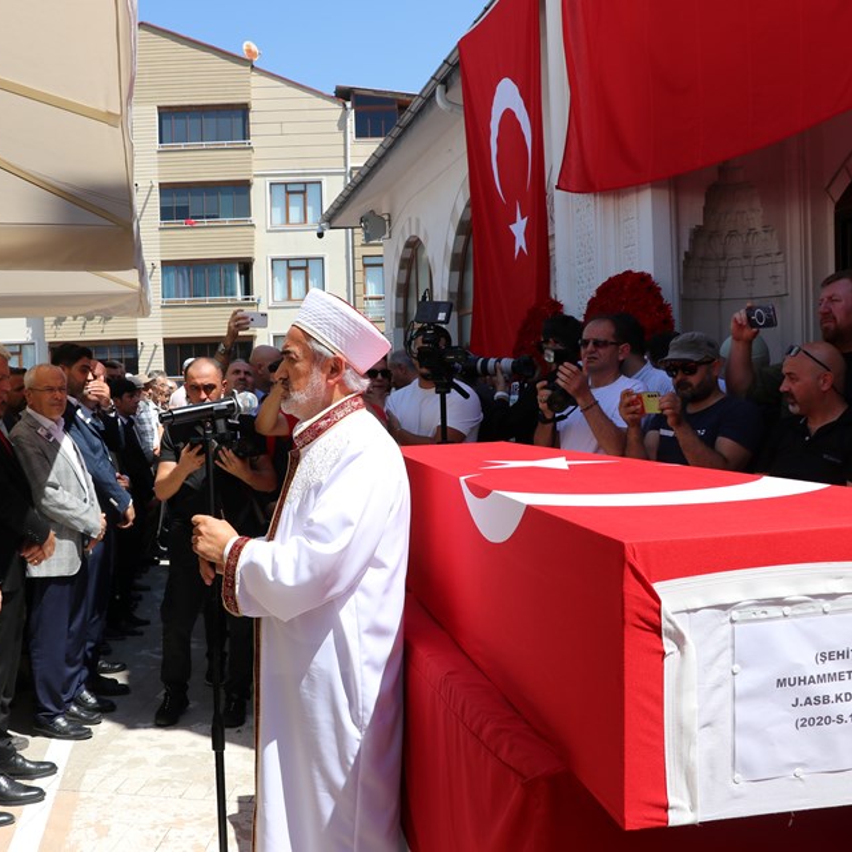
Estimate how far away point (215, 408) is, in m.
3.453
